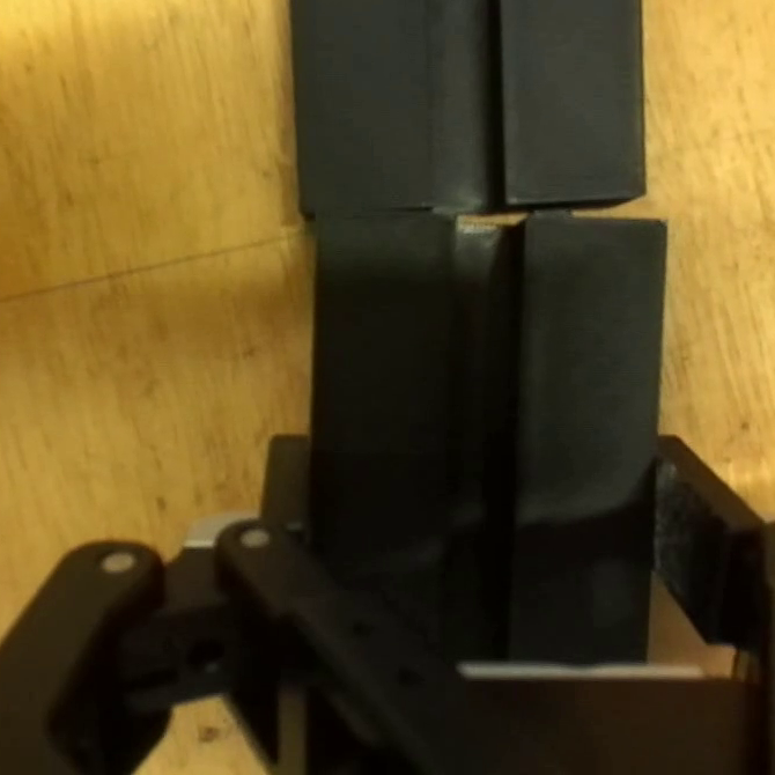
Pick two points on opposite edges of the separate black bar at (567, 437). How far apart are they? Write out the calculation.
Actual size: about 2.4 cm
Edge pixels: (519, 436), (655, 441)
Apparent size = sqrt((655 - 519)^2 + (441 - 436)^2) = 136 px
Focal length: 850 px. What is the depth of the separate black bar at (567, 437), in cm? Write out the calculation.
Depth = focal length * actual size / apparent size = 850 * 2.4 / 136 = 15.0 cm
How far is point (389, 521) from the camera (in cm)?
14.3
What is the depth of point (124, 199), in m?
0.174
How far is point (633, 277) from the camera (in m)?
0.142
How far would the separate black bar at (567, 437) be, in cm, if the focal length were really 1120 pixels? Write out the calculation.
Depth = focal length * actual size / apparent size = 1120 * 2.4 / 136 = 19.8 cm
